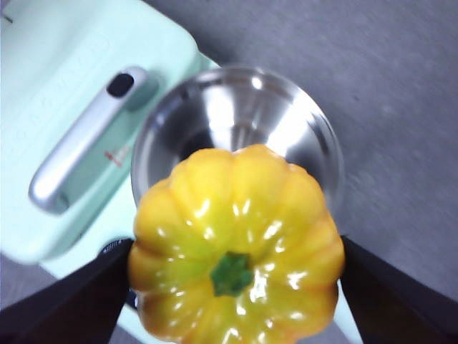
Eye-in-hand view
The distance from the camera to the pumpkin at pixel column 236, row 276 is 89 mm.
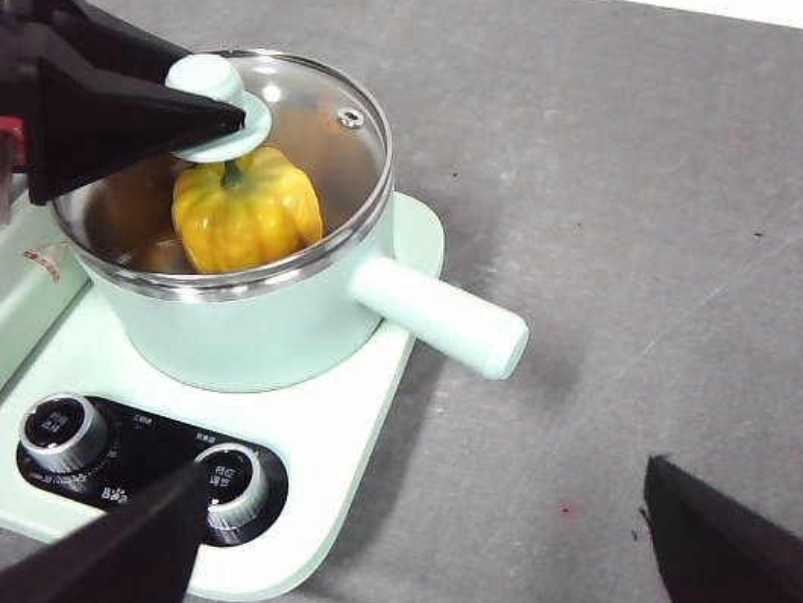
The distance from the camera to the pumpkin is 362 mm.
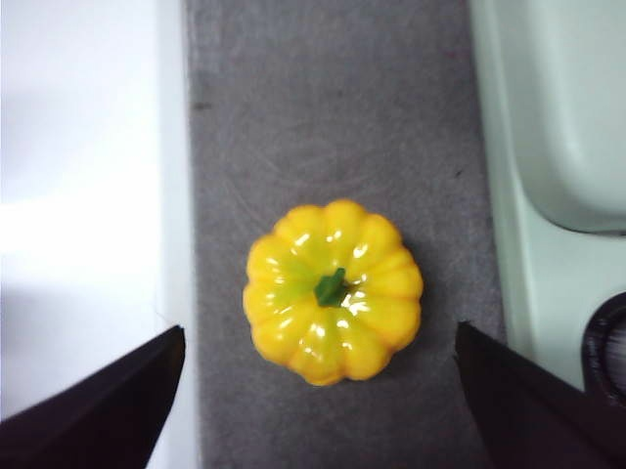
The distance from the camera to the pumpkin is 166 mm.
